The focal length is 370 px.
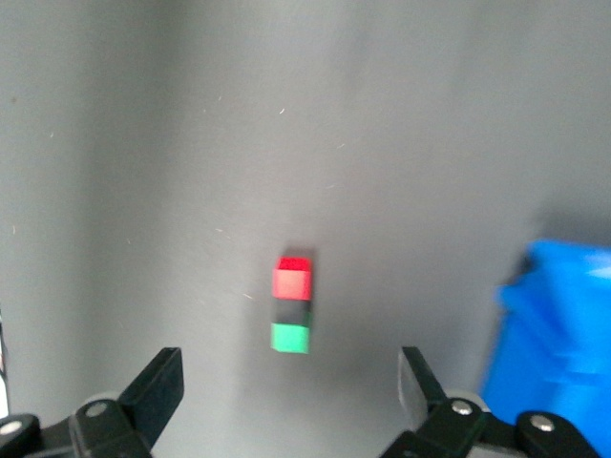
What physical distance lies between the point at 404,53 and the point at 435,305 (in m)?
0.28

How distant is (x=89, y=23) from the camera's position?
35.2cm

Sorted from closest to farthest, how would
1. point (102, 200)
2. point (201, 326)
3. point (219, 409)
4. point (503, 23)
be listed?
point (503, 23), point (102, 200), point (201, 326), point (219, 409)

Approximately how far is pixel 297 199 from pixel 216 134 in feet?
0.36

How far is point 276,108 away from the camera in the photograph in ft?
1.23

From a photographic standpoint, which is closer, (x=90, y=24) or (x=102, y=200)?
(x=90, y=24)

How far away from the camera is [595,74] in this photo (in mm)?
361

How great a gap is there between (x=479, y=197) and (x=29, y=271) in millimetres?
526

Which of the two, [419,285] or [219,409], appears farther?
[219,409]

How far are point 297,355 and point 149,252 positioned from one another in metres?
0.22

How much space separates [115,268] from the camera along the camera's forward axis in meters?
0.43

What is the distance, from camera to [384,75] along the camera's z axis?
0.36m

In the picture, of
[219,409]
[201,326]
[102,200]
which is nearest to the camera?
[102,200]

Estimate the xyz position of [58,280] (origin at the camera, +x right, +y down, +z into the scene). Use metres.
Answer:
(-0.298, 0.059, 0.438)

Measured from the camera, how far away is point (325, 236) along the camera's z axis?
0.42 meters

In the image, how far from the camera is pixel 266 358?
1.537ft

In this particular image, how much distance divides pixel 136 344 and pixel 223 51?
1.192ft

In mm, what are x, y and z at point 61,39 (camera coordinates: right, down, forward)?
(-240, -186, 357)

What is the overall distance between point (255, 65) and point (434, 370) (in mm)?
419

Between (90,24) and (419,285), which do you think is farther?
(419,285)

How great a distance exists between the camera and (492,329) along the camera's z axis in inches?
17.79

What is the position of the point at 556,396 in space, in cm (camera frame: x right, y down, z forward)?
(21.8, 14.6, 32.2)

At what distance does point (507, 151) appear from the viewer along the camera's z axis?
385mm
